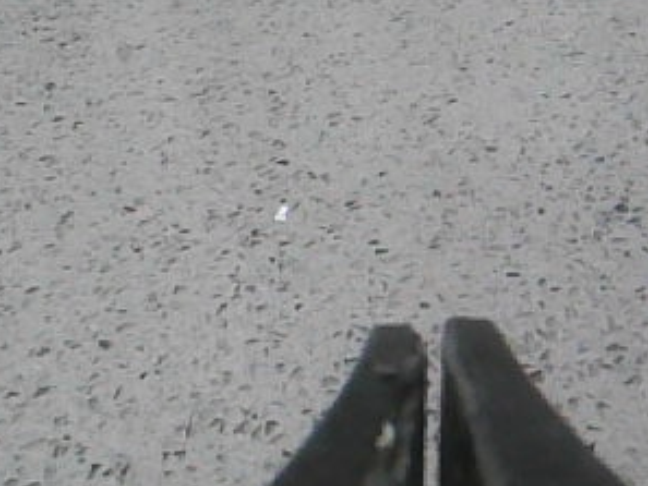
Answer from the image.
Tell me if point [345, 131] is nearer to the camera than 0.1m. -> No
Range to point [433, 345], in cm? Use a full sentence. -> From the viewpoint of this photo, point [433, 345] is 10.6cm away.
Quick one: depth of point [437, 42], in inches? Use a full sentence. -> From where the picture was taken, point [437, 42] is about 11.0in away.
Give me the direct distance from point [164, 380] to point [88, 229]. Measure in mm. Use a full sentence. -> The direct distance between point [164, 380] and point [88, 229] works out to 53mm.
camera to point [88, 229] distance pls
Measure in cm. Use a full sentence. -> Looking through the camera, point [88, 229] is about 23.8cm away.
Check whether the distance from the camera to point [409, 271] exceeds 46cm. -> No
